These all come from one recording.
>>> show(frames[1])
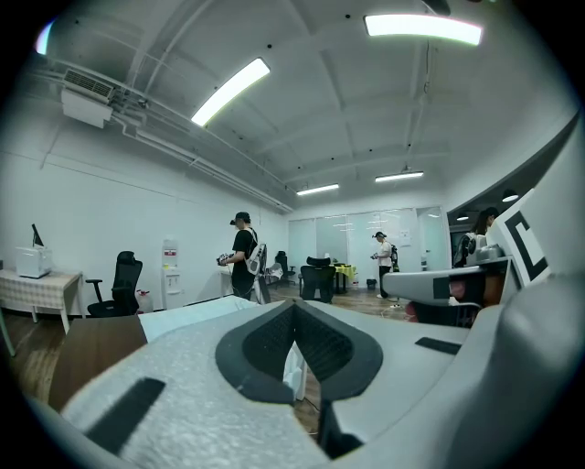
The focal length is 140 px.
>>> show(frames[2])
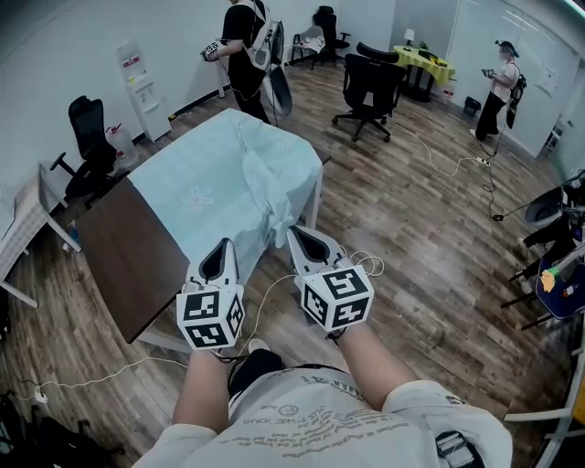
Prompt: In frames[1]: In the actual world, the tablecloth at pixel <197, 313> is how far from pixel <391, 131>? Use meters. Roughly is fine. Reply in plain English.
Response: A straight line from the tablecloth at pixel <197, 313> to pixel <391, 131> would be 4.3 meters long.

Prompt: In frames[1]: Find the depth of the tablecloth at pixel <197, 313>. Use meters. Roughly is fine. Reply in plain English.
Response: Along the camera's viewing axis, the tablecloth at pixel <197, 313> is 0.7 meters out.

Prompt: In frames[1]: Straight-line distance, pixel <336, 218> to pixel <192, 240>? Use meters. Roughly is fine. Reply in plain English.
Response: The actual distance between pixel <336, 218> and pixel <192, 240> is close to 4.1 meters.

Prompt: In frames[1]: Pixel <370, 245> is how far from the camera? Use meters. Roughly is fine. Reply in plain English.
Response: The estimated depth of pixel <370, 245> from the camera is 3.9 meters.

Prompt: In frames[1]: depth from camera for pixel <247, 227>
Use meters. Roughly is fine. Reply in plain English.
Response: The depth of pixel <247, 227> is 1.8 meters.

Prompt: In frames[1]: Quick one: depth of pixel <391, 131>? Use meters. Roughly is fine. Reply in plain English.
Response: Pixel <391, 131> lies at roughly 2.3 meters from the camera.

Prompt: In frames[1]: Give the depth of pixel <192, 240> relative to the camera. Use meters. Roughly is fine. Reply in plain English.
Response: Pixel <192, 240> is at a depth of 2.4 meters.

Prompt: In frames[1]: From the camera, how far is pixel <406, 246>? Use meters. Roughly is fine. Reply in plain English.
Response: In camera coordinates, pixel <406, 246> has a depth of 3.4 meters.

